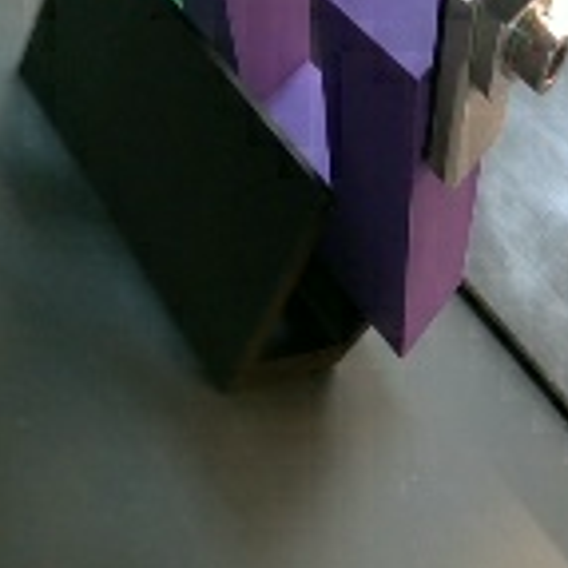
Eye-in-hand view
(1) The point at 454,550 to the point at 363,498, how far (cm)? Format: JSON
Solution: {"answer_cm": 3.3}
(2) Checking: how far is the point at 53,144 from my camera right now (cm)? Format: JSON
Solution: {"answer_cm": 19.9}
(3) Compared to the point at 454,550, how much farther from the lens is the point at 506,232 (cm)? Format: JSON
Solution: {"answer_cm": 19.6}
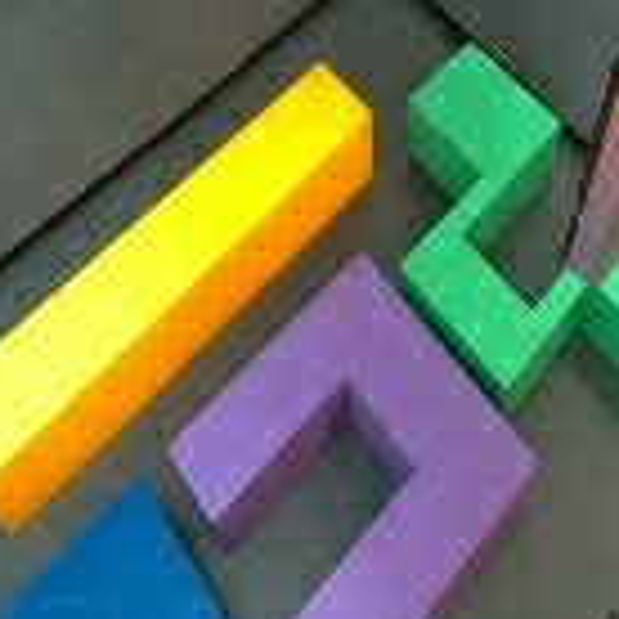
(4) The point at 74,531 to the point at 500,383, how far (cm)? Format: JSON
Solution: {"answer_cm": 17.7}
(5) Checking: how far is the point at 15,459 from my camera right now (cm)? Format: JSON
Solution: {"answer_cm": 28.0}
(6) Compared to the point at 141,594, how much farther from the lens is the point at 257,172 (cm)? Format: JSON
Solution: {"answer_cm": 5.9}
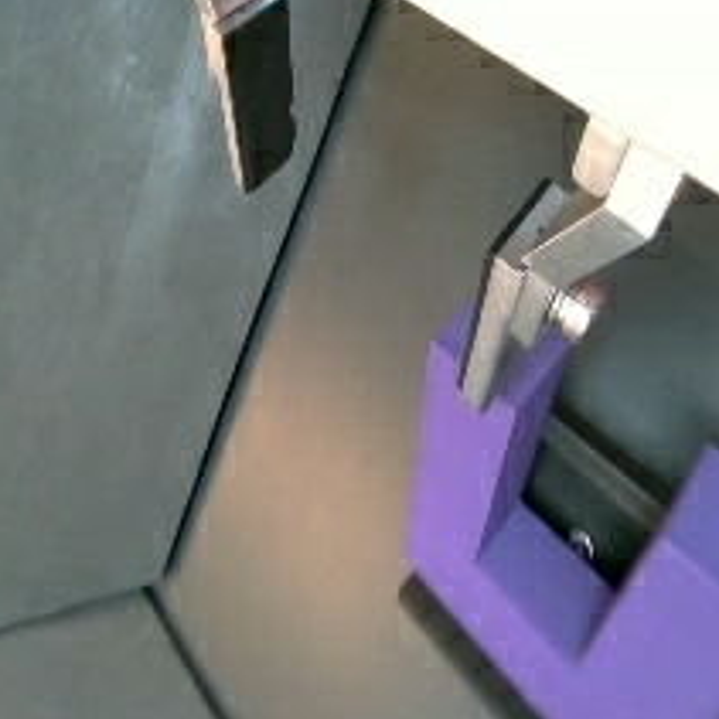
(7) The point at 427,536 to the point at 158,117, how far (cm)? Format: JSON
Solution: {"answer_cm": 21.5}
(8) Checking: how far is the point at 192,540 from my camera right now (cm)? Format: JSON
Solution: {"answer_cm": 34.7}
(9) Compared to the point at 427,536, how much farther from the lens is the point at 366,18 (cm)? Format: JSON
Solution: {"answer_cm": 8.2}
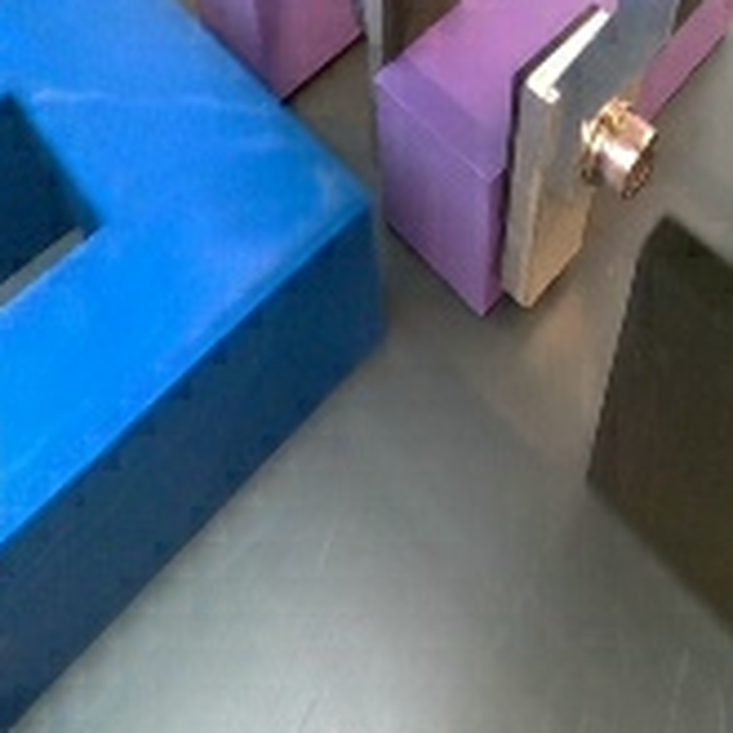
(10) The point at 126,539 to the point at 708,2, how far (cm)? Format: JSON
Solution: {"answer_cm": 15.7}
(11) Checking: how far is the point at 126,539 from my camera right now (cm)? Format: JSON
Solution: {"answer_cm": 11.7}
